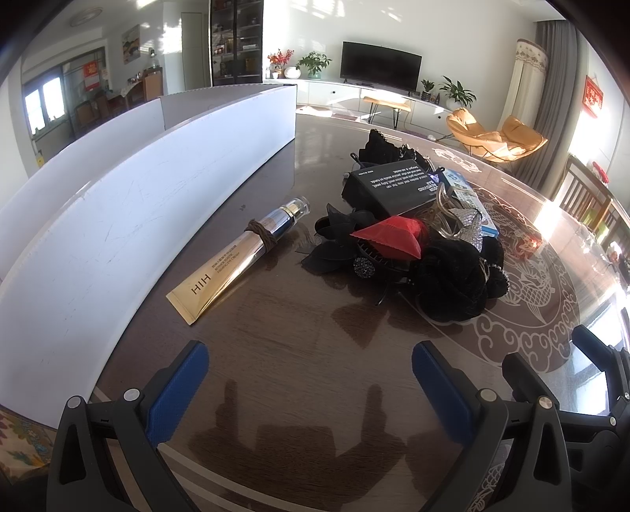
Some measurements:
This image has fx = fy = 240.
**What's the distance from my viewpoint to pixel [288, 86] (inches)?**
10.9 inches

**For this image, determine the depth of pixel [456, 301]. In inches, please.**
5.6 inches

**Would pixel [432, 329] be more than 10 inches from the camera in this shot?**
no

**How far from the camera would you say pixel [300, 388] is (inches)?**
5.1 inches

